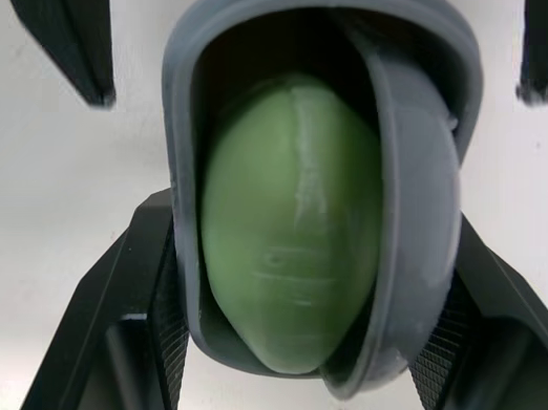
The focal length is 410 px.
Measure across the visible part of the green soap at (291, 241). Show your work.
True span: about 4.5 cm
Edge pixels: (291, 77), (291, 373)
Apparent span = 373 - 77 = 296 px
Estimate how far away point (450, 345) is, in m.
0.061
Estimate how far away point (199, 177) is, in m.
0.061
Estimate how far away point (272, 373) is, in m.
0.068
